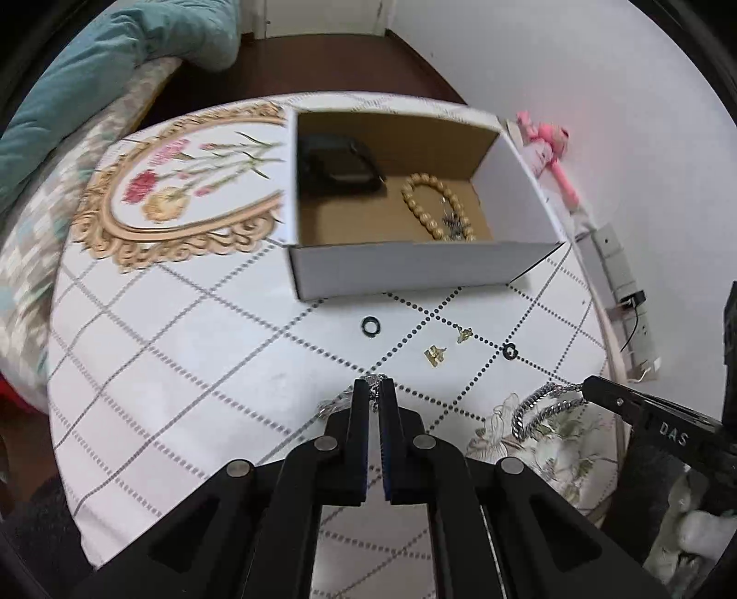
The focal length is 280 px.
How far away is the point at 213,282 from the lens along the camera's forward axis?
18.3cm

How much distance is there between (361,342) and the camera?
189mm

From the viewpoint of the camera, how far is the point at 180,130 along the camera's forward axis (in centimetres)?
22.4

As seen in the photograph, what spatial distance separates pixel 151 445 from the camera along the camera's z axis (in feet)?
0.451

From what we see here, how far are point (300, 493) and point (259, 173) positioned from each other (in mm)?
250

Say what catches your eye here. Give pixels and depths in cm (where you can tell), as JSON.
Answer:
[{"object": "heavy curb-link chain", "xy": [544, 408]}, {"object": "thin silver chain", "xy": [339, 406]}, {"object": "white cardboard box", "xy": [415, 272], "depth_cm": 17.4}, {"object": "worktop", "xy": [184, 350], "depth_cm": 16.4}, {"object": "wooden bead bracelet", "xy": [433, 208]}]

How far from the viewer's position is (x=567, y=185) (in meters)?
0.600

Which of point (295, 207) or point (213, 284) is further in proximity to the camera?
point (213, 284)

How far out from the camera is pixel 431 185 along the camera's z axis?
23.9 cm

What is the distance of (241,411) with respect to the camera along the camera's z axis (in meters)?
0.161

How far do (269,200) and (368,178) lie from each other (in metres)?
0.084

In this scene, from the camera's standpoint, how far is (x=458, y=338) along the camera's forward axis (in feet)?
0.663

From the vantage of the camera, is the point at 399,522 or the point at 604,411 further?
the point at 604,411

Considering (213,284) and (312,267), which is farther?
(213,284)

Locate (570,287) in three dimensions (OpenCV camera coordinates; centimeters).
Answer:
(20.9, -2.6, 24.2)

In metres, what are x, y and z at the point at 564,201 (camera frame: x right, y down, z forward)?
(0.560, -0.324, 0.637)

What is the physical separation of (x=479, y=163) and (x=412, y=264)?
0.513ft

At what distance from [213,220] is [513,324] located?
0.262 m
